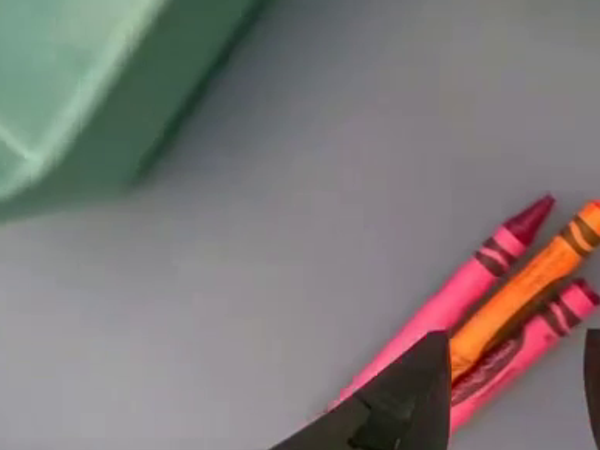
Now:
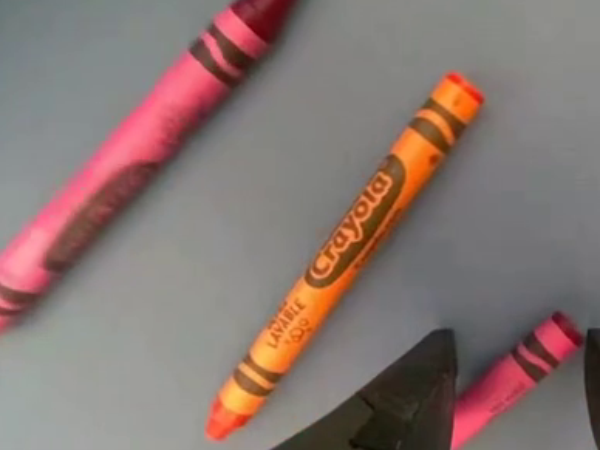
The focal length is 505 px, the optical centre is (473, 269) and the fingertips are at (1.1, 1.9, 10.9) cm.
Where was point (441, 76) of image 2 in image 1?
[585, 200]
